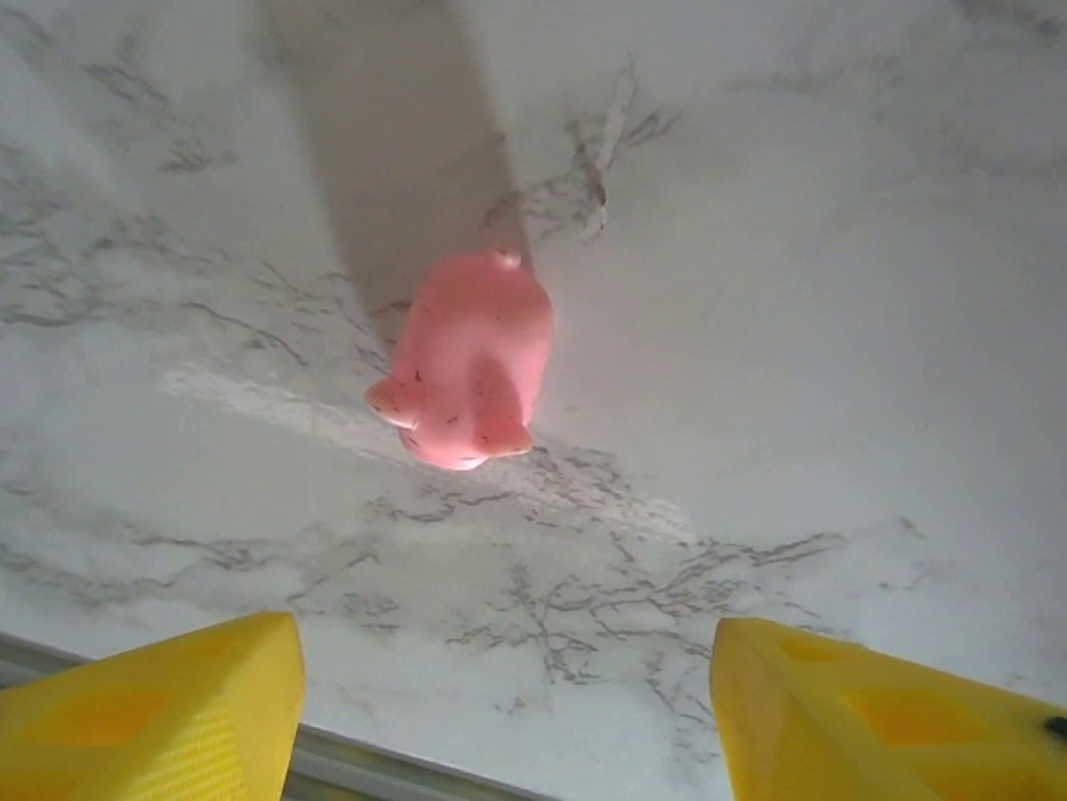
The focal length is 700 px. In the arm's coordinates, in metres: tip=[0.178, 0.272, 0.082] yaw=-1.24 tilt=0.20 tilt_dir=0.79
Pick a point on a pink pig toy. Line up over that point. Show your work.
Pink pig toy: at (458, 395)
Spot straight below the gripper: (536, 463)
Error right in the picture: about -0.013 m
Error up in the picture: about 0.024 m
Picture right, in the arm's axes = (cos(yaw), sin(yaw)) = (cos(-1.24), sin(-1.24)) = (0.325, -0.946)
Picture up, in the arm's axes = (-sin(yaw), cos(yaw)) = (0.946, 0.325)
Move = error right * picture right + error up * picture up = -0.013 * (0.325, -0.946) + 0.024 * (0.946, 0.325) = (0.018, 0.020) m
New position = tip + move = (0.178, 0.272) + (0.018, 0.020) = (0.196, 0.292) m
Length of the move = sqrt(0.018^2 + 0.020^2) = 0.027 m
Lined up already (within 0.02 m)? 0.027 >= 0.02, so no
